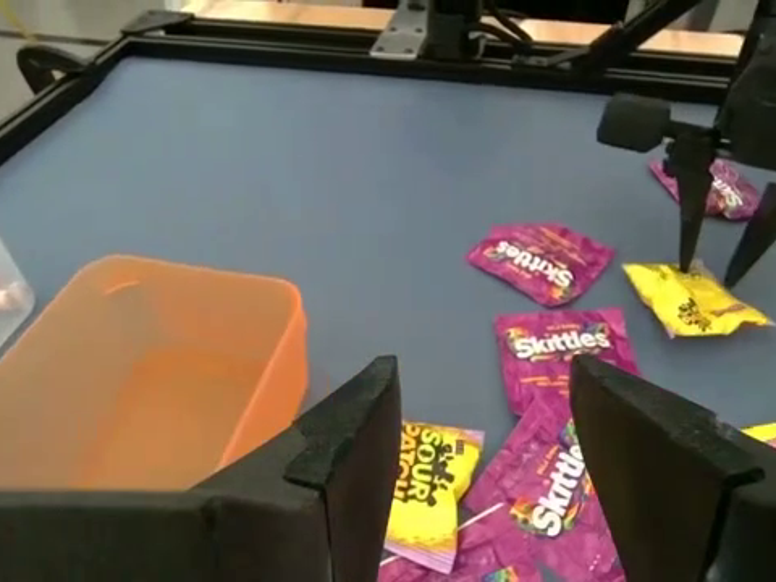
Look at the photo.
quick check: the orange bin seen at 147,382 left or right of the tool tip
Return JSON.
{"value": "left"}
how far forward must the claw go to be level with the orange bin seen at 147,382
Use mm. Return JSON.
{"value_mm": 173}
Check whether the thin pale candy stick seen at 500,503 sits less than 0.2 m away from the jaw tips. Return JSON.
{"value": true}
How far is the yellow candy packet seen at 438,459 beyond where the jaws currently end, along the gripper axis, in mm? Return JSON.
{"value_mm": 113}
